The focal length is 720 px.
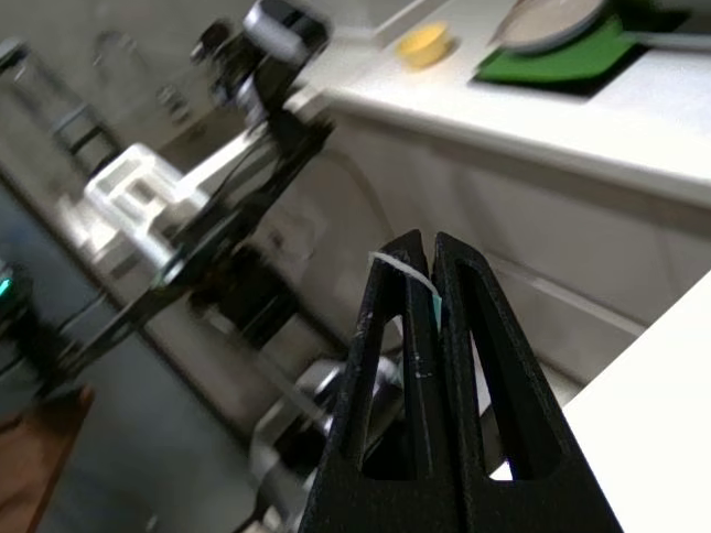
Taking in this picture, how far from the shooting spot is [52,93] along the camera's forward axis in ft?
4.230

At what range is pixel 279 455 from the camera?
170.0 centimetres

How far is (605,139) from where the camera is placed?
976mm

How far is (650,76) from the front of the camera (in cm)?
102.7

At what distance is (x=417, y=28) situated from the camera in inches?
64.89

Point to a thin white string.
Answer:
(402, 265)

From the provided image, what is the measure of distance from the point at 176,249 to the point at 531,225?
63.5cm

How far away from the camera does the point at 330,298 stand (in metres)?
1.857

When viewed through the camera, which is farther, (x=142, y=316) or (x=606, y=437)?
(x=142, y=316)

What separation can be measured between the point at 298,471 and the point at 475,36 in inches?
39.98

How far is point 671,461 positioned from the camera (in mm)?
576

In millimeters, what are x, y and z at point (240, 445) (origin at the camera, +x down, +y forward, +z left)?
(485, 1925, 307)

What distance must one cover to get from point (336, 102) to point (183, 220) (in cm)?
48.9

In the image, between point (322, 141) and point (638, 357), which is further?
point (322, 141)

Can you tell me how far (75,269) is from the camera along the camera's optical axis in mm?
1445

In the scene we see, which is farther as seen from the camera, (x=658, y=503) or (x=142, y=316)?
(x=142, y=316)

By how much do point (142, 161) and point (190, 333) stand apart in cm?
52.9

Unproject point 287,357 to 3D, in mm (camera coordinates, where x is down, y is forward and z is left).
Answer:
(223, 1747, 165)
